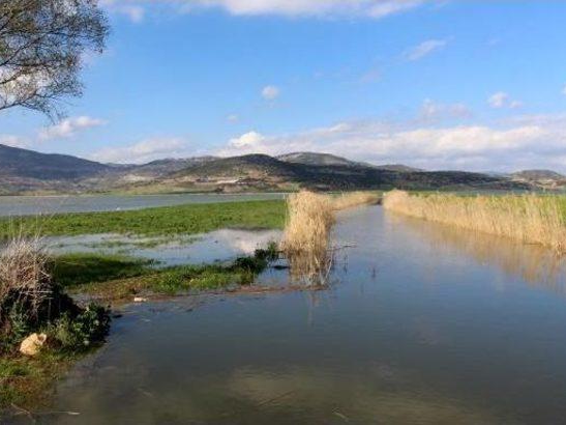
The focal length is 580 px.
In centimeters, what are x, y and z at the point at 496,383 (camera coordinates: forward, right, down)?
(977, 357, 285)

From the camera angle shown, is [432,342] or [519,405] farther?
[432,342]

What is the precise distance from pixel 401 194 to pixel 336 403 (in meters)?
58.2

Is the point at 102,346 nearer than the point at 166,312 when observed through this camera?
Yes

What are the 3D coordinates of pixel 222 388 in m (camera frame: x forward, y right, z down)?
(9.57, -0.99, 2.90)

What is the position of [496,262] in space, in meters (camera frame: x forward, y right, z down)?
(23.40, 8.55, 2.01)

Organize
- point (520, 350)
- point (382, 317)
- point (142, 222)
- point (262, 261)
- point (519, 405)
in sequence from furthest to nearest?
1. point (142, 222)
2. point (262, 261)
3. point (382, 317)
4. point (520, 350)
5. point (519, 405)

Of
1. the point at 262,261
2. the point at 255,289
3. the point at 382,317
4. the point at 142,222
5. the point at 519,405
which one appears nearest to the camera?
the point at 519,405

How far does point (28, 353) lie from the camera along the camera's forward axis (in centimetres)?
1095

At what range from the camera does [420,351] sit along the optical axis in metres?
11.4

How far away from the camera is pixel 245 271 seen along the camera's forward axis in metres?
20.9

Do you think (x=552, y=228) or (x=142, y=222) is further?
(x=142, y=222)

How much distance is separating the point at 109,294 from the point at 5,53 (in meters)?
8.37

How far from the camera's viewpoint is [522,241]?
30.0m

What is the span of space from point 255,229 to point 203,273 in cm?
2138

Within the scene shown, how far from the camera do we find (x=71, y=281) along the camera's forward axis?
1928 cm

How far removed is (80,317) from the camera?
12551mm

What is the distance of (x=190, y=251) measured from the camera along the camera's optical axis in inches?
1133

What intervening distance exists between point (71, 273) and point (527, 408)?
16.6 m

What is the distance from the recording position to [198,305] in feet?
52.2

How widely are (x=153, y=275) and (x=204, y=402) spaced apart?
11.5 meters

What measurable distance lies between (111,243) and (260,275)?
600 inches

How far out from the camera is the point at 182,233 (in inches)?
1540
